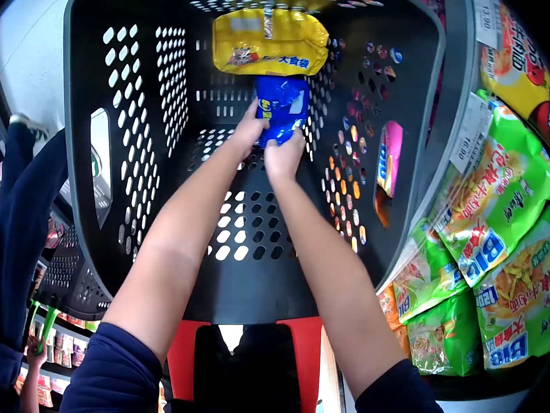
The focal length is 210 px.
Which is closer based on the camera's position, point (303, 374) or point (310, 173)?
point (303, 374)

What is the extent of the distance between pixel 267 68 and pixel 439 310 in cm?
56.6

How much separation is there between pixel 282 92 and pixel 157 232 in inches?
13.92

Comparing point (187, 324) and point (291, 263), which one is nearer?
point (187, 324)

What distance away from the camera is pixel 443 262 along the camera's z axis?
0.242 metres

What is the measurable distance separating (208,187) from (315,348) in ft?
0.982

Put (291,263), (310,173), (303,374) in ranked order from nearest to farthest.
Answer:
(303,374), (291,263), (310,173)

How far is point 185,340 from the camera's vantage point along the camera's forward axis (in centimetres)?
25.5

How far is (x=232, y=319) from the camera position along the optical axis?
295 mm

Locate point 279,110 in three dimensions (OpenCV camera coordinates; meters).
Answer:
(0.013, -0.214, 0.439)

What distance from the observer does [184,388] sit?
211 mm

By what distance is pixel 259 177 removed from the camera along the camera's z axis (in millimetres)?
476

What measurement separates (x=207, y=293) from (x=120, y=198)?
20.5 cm

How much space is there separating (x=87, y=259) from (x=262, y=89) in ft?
1.429

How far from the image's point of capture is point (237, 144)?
0.360 m

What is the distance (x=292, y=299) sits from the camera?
32.9cm

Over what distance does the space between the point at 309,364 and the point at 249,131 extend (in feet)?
1.391

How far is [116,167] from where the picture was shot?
8.25 inches

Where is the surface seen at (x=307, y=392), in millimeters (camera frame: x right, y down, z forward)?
(62, 302, 243)

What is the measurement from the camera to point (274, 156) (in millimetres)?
386

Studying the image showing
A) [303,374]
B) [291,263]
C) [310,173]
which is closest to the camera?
[303,374]

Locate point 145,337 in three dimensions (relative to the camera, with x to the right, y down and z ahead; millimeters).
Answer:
(-110, 113, 130)
